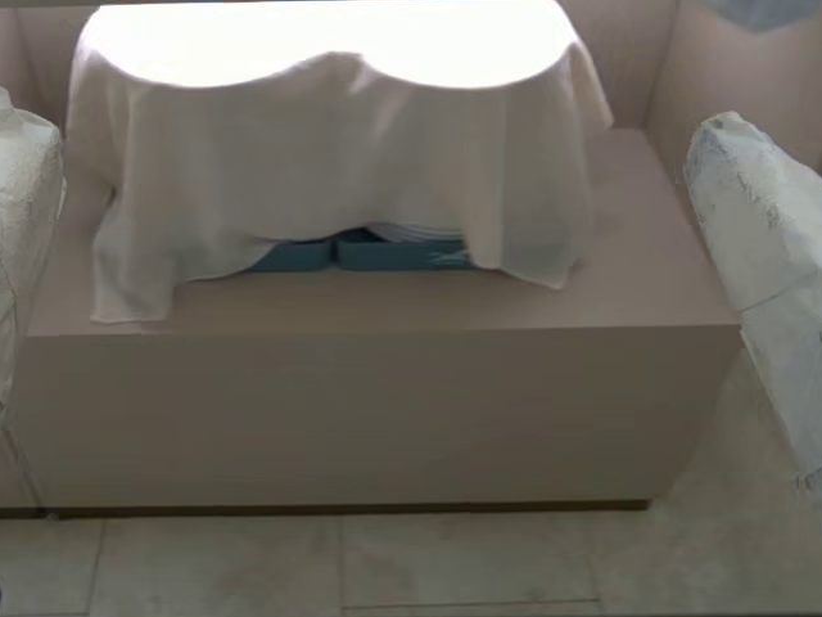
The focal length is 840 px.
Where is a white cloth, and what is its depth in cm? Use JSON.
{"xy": [280, 118], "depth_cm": 84.3}
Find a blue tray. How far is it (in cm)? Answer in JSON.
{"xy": [365, 253], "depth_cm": 95.1}
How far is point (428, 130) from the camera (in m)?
0.83
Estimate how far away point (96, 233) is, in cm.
101.4
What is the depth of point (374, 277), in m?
0.95
